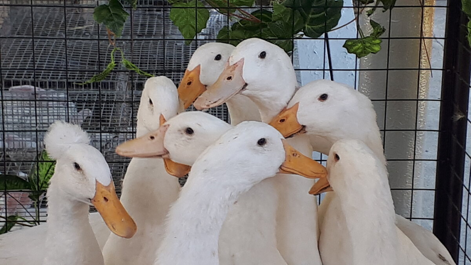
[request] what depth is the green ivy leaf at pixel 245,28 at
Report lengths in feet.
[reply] 5.0 feet
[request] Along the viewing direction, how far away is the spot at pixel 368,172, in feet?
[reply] 4.0 feet
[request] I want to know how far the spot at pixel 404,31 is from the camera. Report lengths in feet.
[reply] 5.4 feet
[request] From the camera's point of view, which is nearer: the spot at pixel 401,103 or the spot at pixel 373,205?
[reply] the spot at pixel 373,205
